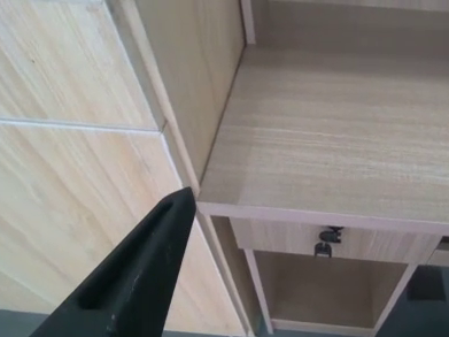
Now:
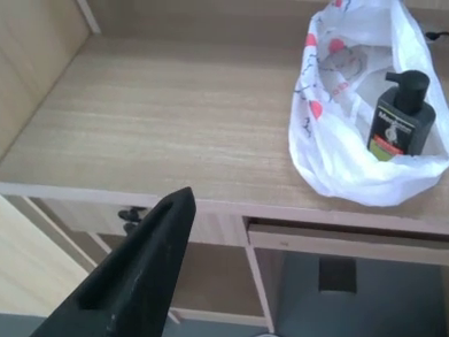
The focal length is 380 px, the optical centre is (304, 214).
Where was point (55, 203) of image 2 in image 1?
[244, 221]
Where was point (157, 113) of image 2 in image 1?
[346, 129]
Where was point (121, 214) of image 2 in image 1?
[323, 235]
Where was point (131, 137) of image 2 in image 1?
[329, 155]
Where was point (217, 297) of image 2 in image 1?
[318, 308]
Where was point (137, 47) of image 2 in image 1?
[298, 59]
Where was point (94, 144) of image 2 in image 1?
[294, 162]
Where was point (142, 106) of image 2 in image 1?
[328, 122]
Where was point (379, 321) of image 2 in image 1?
out of view
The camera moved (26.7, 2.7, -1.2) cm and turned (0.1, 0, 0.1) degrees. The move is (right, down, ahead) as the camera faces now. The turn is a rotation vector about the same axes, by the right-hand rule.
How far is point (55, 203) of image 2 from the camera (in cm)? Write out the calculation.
Same point in image 1: (244, 221)
Lens distortion: small
With the camera's turn undone = (244, 221) rotated by (-0.1, 0, -0.1) degrees = (244, 222)
Disparity in x = 244 − 55 = 189 px
Pixels from centre = 244 − 304 = -60 px
Depth = (focal length × move right − pixels from centre × move ahead) / disparity = (380 × 26.7 − (-60) × (-1.2)) / 189 = (10146 − 72) / 189 = 10074 / 189 = 53.3 cm
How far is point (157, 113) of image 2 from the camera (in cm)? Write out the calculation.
Same point in image 1: (346, 129)
Lens distortion: small
With the camera's turn undone = (346, 129) rotated by (-0.1, 0, -0.1) degrees = (346, 130)
Disparity in x = 346 − 157 = 189 px
Pixels from centre = 346 − 304 = 42 px
Depth = (focal length × move right − pixels from centre × move ahead) / disparity = (380 × 26.7 − 42 × (-1.2)) / 189 = (10146 − (-50.4)) / 189 = 10196.4 / 189 = 53.9 cm
